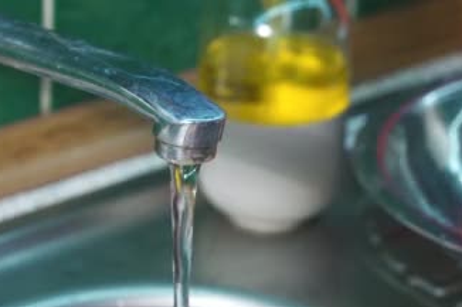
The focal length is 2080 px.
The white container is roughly 0.1 m across.
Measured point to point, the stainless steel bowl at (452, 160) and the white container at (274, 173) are 0.2 m apart.
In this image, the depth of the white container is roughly 1.4 m.
